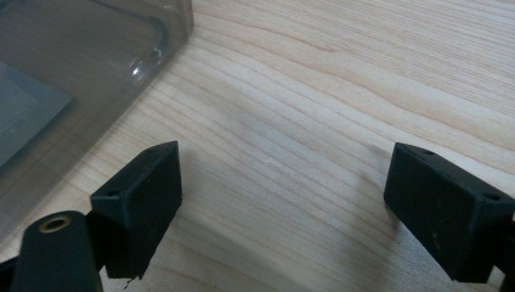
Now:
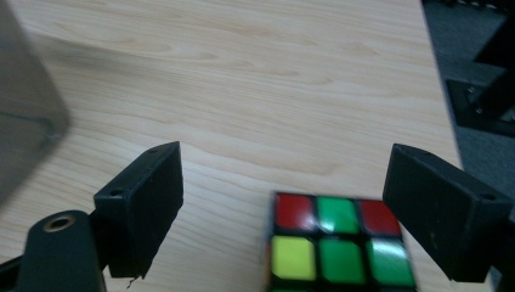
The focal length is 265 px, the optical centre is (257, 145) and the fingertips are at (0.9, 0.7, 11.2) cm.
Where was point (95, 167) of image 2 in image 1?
[223, 97]
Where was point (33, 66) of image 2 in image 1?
out of view
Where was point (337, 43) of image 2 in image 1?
out of view
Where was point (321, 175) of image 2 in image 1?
out of view
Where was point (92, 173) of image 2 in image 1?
[220, 105]
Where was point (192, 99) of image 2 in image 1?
[360, 20]
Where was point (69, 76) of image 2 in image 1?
out of view
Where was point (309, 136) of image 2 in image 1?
out of view
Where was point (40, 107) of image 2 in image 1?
[150, 3]
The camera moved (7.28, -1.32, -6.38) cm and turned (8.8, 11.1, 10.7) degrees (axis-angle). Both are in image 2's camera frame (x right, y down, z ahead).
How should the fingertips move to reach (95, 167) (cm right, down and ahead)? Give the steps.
In image 1: (223, 97)
Lens distortion: small
Without the rotation = (223, 97) rotated by (-8.8, -11.1, -10.7) degrees = (165, 149)
Parallax in x = 165 - 95 = 70 px
Pixels from centre = 165 - 257 = -92 px
Depth = (focal length · move right - pixels from centre · move ahead) / parallax = (265 · 7.28 - (-92) · (-6.38)) / 70 = (1929.2 - 586.96) / 70 = 1342.24 / 70 = 19.2 cm
Right of the camera = (x - centre x) · depth / focal length = (95 - 257) · 19.2 / 265 = -11.7 cm
Down from the camera = (y - centre y) · depth / focal length = (167 - 145) · 19.2 / 265 = 1.6 cm
From the fingertips = (right, down, depth) - fingertips = (-11.7, 1.6, 19.2) - (0.9, 0.7, 11.2) = (-12.6, 0.9, 8.0) cm
Between the fingers? no
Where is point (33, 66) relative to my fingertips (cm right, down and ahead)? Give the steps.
In image 1: out of view, so can't triangulate
Estimated depth ≈ 17.1 cm
Right of the camera ≈ -14.6 cm
Down from the camera ≈ -5.2 cm
From the fingertips = (right, down, depth) - fingertips = (-14.6, -5.2, 17.1) - (0.9, 0.7, 11.2) = (-15.5, -5.9, 5.9) cm
Between the fingers? no
